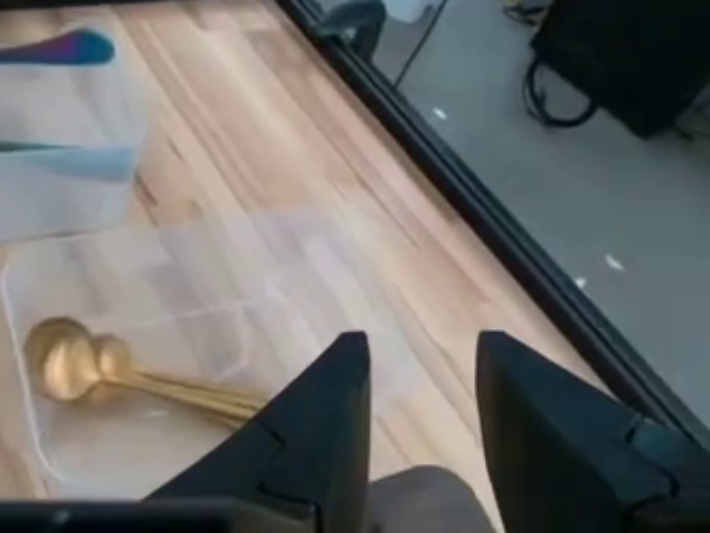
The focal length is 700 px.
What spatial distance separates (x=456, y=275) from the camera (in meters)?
0.574

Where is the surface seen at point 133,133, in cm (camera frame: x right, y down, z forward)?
(-18.0, -10.8, 56.3)

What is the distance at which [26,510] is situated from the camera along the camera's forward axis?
0.116 ft

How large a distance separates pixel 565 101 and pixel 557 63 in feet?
0.488

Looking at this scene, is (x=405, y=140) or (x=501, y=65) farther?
(x=501, y=65)

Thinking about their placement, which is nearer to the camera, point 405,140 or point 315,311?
point 315,311

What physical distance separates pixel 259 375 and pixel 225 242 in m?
0.115

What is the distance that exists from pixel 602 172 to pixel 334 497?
2453 mm

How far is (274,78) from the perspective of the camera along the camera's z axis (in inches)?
26.65

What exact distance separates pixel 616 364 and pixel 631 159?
6.920 ft

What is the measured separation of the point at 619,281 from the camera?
199.0cm

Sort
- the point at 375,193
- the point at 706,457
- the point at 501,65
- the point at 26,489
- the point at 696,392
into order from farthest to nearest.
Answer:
1. the point at 501,65
2. the point at 696,392
3. the point at 375,193
4. the point at 26,489
5. the point at 706,457

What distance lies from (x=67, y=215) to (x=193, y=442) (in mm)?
180

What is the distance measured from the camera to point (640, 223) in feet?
7.255

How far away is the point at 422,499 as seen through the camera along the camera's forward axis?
0.353 meters

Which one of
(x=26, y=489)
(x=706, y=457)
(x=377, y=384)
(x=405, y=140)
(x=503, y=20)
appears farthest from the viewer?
(x=503, y=20)

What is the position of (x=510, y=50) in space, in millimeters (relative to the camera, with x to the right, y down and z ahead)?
(622, -866, 2739)

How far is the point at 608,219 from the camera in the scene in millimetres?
2167

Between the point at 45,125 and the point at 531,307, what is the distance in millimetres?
415

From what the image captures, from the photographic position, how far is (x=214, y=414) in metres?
0.417

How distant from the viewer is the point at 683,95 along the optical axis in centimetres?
232.9

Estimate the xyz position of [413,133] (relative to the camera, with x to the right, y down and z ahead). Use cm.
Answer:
(5.6, -12.7, 65.9)

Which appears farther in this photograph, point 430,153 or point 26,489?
point 430,153
